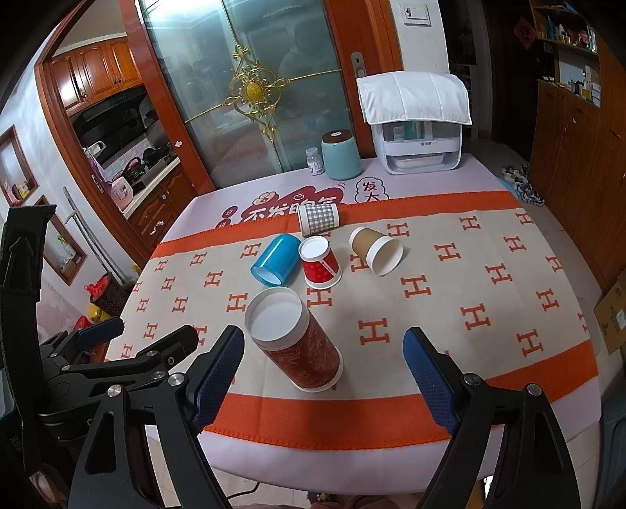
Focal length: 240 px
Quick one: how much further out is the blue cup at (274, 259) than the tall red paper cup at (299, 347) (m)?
~0.220 meters
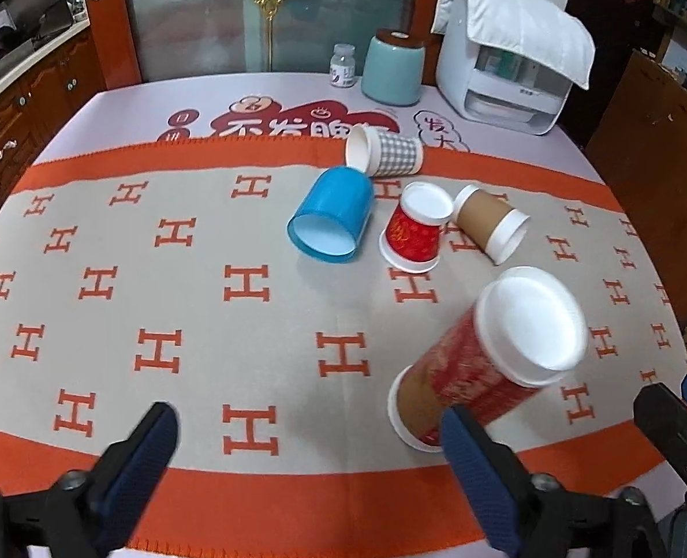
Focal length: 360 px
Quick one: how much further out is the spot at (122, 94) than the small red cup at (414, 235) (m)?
~0.257 meters
